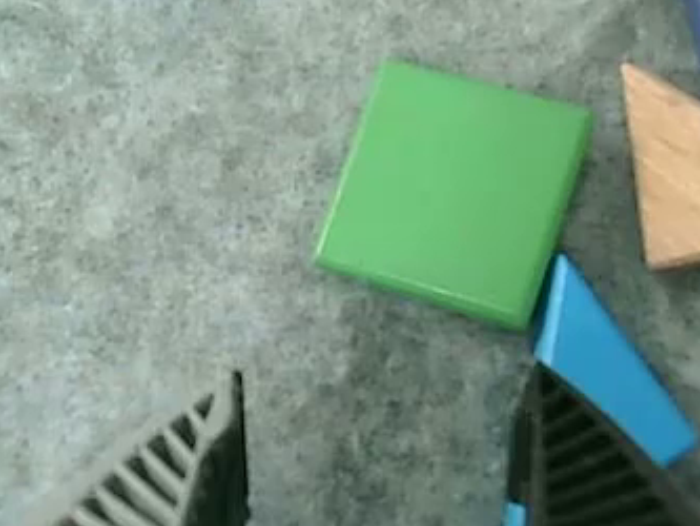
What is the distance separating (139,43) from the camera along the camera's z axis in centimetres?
15.4

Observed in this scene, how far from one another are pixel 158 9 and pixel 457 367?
0.244 feet

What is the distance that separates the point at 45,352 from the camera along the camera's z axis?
14.3 centimetres

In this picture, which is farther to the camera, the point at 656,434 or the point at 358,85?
the point at 358,85

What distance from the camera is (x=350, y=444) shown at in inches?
5.45

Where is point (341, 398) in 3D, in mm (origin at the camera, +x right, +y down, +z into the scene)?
(-1, 20, 140)

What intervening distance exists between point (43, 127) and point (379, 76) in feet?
0.179

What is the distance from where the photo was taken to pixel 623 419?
0.415ft

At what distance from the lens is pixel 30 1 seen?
0.157m

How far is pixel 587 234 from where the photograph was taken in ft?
0.467

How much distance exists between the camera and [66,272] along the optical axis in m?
0.146

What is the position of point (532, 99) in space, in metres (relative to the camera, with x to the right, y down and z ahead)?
(0.026, -0.023, 0.138)

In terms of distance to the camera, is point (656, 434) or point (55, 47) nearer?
point (656, 434)

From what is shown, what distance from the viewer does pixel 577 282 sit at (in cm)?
13.0

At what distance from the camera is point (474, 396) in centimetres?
13.9

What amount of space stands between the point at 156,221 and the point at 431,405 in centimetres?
5.0

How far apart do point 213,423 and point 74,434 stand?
4.0 cm

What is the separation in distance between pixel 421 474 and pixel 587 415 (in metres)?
0.034

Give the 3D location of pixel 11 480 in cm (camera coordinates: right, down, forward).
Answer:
(-5.0, 3.2, 13.9)

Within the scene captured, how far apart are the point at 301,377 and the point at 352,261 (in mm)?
19
